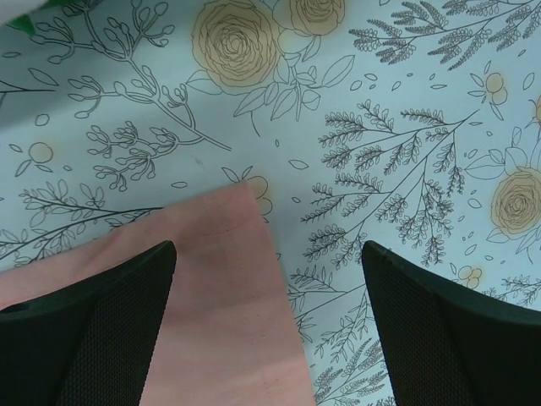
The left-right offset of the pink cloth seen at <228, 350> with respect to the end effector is 2.1 cm to the left.
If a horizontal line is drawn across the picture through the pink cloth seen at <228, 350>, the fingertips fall above it.
